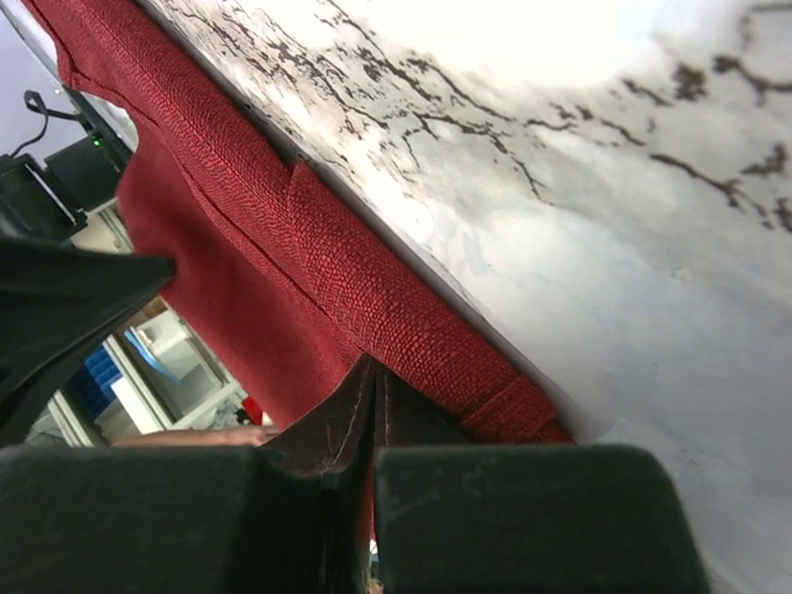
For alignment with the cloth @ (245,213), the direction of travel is left.
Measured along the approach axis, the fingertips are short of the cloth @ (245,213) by 2.7 centimeters.
